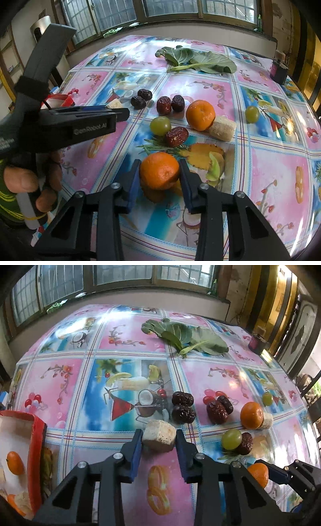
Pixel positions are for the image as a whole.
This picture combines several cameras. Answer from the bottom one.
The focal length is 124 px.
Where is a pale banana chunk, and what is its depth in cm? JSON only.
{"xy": [159, 435], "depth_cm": 10.1}
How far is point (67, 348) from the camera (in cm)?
17.4
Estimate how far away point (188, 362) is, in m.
0.21
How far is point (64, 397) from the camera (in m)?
0.14
